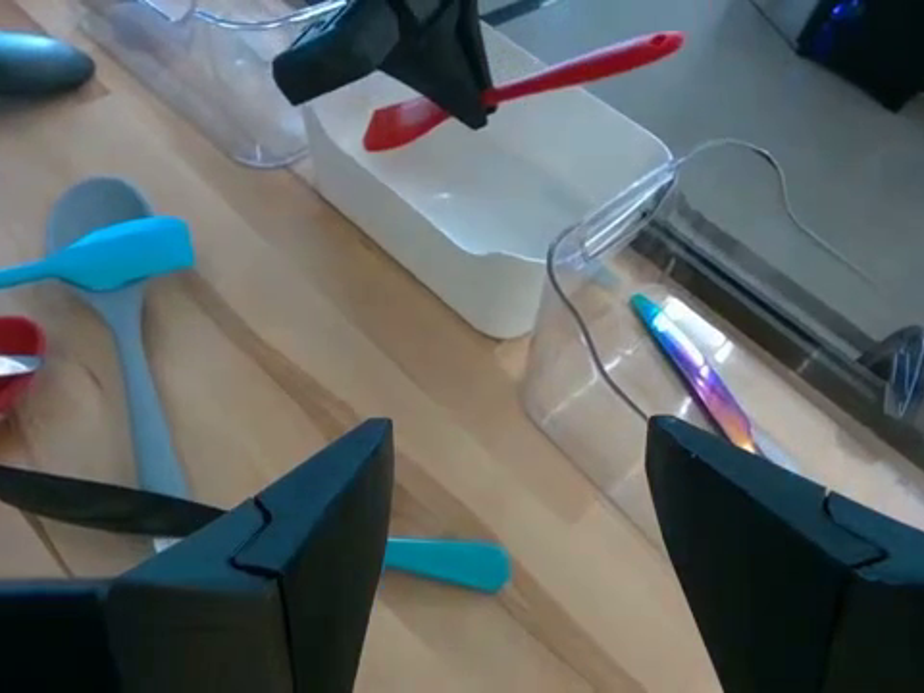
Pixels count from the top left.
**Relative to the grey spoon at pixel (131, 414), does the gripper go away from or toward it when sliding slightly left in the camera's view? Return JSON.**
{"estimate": "toward"}

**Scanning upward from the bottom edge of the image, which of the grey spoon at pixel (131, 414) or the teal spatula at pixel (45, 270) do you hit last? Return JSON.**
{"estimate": "the teal spatula"}

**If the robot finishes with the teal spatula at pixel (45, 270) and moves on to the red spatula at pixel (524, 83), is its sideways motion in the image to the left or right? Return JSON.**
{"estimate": "right"}

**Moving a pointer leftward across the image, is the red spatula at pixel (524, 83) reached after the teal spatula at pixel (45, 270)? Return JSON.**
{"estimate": "no"}

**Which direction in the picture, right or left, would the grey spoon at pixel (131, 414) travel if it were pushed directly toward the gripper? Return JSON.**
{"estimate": "right"}

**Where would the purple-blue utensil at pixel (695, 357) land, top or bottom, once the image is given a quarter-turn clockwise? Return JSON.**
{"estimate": "bottom"}

